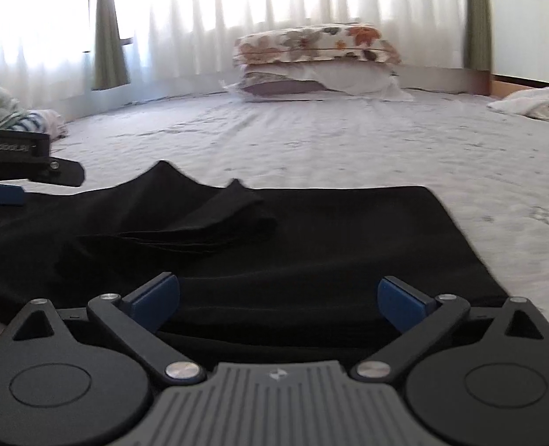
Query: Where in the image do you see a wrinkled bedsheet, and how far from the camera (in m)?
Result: (371, 136), 0.7m
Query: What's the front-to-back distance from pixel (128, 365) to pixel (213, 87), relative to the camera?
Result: Approx. 1.8m
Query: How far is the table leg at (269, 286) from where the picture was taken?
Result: I don't see a table leg.
